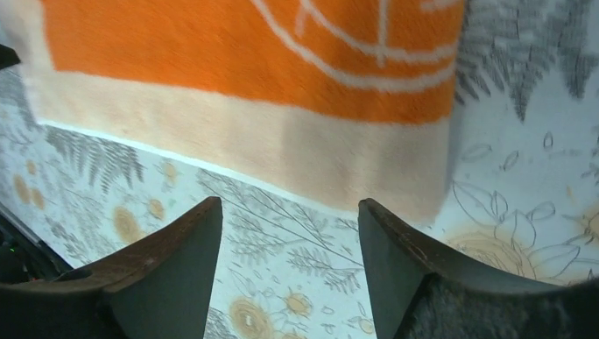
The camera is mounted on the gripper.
i need the depth for point (249,60)
Use cm. Answer: Around 19.0 centimeters.
Is point (550,59) less than 21 centimeters from the camera? (Y/N) Answer: Y.
what depth is point (163,189) at
Use cm. Answer: Around 29.4 centimeters.
Is point (553,123) less than 33 centimeters out from the lens? (Y/N) Answer: Y.
From the viewpoint of this shot, is point (503,335) under 7.3 centimeters away? (Y/N) Answer: Y.
Is point (579,241) more distant from the camera than 40 centimeters? (Y/N) Answer: N.
Point (550,59) from point (579,241), distance? Use cm. Answer: Around 7.3 centimeters.
